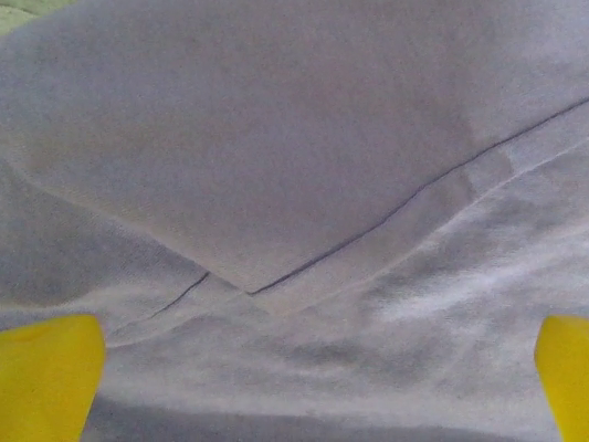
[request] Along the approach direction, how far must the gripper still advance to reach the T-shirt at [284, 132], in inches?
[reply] About 1.2 inches
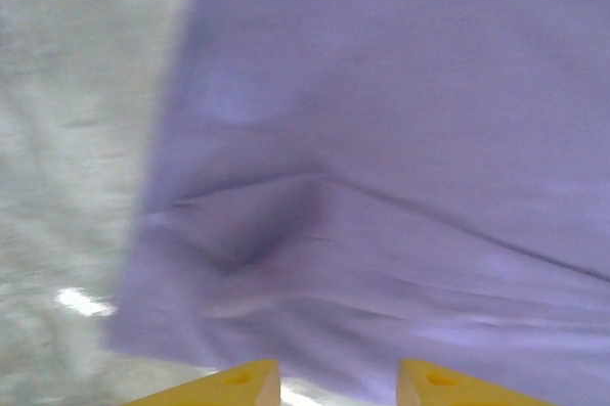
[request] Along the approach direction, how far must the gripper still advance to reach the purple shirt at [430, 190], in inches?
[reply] About 4.2 inches
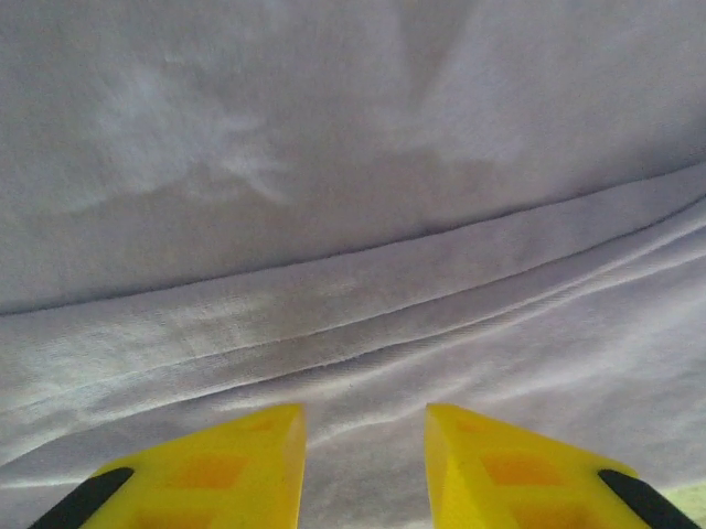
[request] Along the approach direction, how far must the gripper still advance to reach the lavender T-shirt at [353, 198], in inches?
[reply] About 1.2 inches
